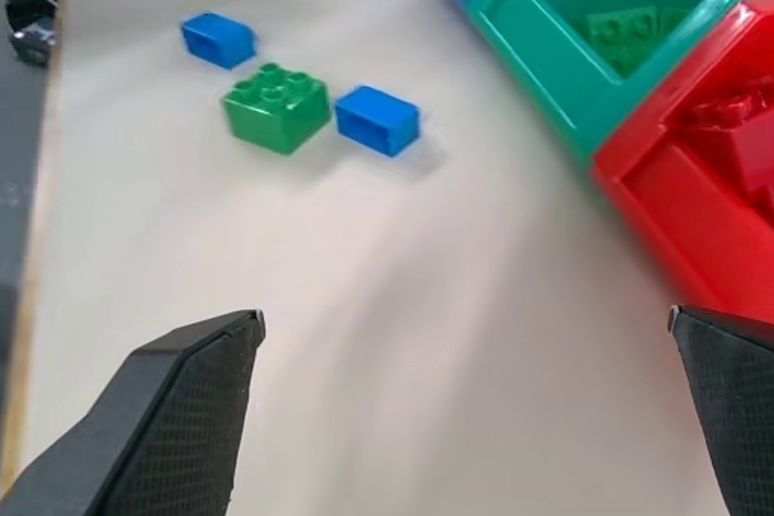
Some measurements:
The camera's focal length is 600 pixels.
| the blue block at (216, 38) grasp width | 2.3 cm. |
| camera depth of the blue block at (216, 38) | 29.1 cm. |
